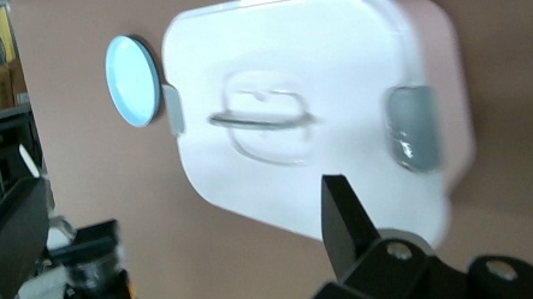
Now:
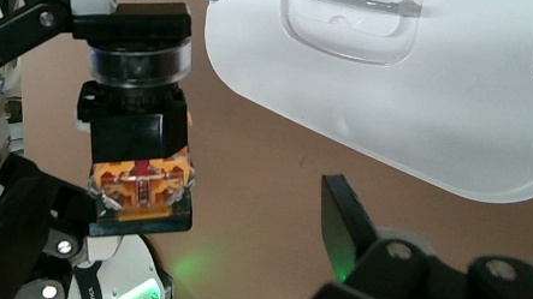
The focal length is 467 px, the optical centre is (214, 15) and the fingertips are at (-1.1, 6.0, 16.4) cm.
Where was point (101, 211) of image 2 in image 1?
out of view
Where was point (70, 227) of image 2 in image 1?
out of view
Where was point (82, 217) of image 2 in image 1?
out of view
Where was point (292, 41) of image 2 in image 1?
[241, 156]
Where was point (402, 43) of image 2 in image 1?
[310, 146]
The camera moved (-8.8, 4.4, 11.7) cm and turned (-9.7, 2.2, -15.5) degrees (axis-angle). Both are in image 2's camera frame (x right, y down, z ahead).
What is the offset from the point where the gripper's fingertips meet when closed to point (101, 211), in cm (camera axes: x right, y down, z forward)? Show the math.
Same point in image 1: out of view, so can't triangulate
Depth ~ 14.4 cm
Right of the camera = (x - centre x) * depth / focal length = (101 - 214) * 14.4 / 467 = -3.5 cm
Down from the camera = (y - centre y) * depth / focal length = (211 - 15) * 14.4 / 467 = 6.0 cm
Offset = (right, down, depth) - fingertips = (-3.5, 6.0, 14.4) - (-1.1, 6.0, 16.4) = (-2.4, 0.0, -2.0) cm
Would the fingertips close on that exact spot? maybe
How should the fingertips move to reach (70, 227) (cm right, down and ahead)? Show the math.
Same point in image 1: out of view, so can't triangulate
Depth ~ 16.0 cm
Right of the camera ~ -5.0 cm
Down from the camera ~ 7.4 cm
Offset = (right, down, depth) - fingertips = (-5.0, 7.4, 16.0) - (-1.1, 6.0, 16.4) = (-3.9, 1.4, -0.4) cm
Would the fingertips close on that exact spot? maybe
